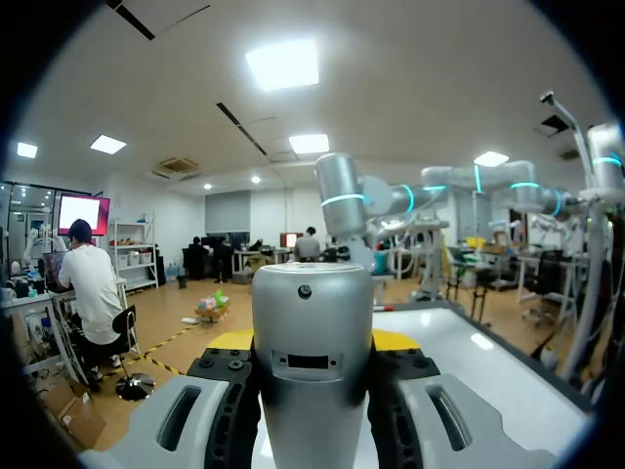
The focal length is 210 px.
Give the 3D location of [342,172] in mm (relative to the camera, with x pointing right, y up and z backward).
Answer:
(55, 154, -440)

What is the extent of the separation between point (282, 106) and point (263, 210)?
340.3 centimetres

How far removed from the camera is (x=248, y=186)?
501.0 cm

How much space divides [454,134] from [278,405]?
357.2 cm

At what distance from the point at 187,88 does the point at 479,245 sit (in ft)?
18.705

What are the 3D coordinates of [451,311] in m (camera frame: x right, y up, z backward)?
(0.511, -0.264, -0.638)

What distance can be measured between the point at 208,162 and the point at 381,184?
13.130 ft

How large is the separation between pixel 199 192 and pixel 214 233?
4.046 feet

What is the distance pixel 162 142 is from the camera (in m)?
2.257

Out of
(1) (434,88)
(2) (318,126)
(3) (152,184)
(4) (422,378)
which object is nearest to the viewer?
(4) (422,378)

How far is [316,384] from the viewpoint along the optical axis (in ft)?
0.214

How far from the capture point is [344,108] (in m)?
2.172

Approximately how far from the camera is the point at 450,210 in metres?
4.110

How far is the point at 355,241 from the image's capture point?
44.5 centimetres

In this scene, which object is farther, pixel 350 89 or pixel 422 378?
pixel 350 89

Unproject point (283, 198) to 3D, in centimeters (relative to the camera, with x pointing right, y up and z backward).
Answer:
(-86.6, 110.1, -516.4)

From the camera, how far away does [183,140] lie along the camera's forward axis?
240.9 centimetres

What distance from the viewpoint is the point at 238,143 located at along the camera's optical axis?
9.486 feet

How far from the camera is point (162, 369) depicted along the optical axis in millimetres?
1111

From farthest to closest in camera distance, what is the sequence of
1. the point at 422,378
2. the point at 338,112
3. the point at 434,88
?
the point at 338,112 > the point at 434,88 > the point at 422,378

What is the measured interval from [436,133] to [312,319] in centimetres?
343.2

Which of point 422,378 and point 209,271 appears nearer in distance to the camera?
point 422,378

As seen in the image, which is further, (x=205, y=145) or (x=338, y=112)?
(x=205, y=145)
